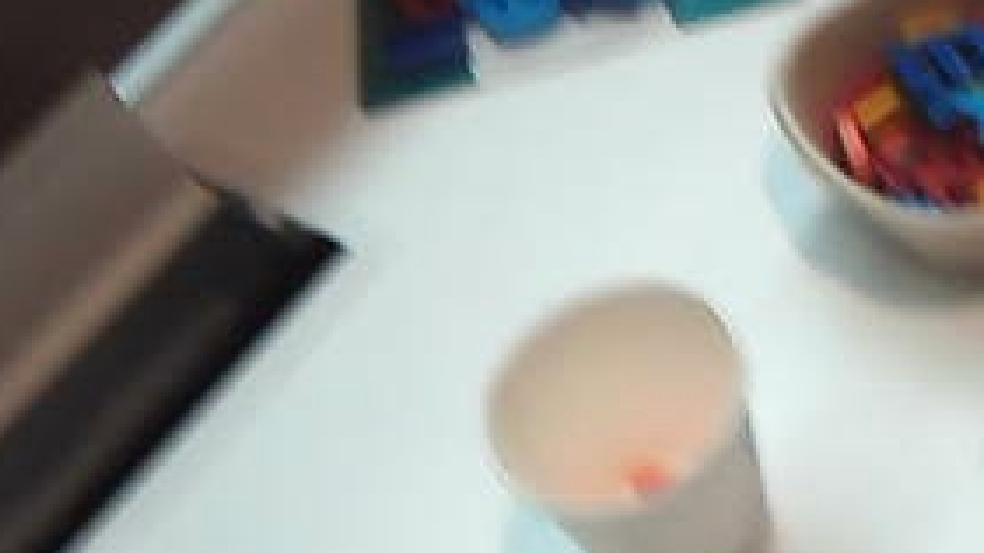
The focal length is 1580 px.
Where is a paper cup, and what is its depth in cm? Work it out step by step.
Location: (614, 411)
Edges: (503, 469), (748, 425)
Size in pixels = √((748 − 503)² + (469 − 425)²) = 249 px
True size ≈ 6.7 cm
Depth = focal length × true size ÷ size in pixels = 1580 × 6.7 ÷ 249 = 42.5 cm
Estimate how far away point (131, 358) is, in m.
0.578
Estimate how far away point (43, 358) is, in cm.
58.9
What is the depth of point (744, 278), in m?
0.535
